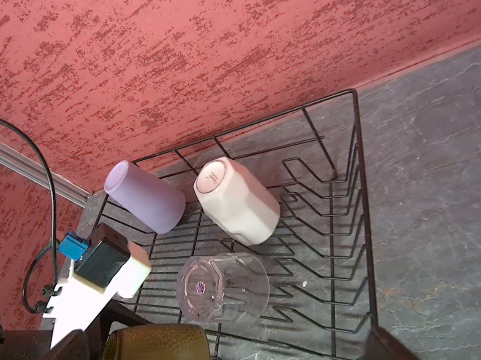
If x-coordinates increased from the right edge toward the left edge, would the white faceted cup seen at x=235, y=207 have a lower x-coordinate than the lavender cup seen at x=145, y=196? yes
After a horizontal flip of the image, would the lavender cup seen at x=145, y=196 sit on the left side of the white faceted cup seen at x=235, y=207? no
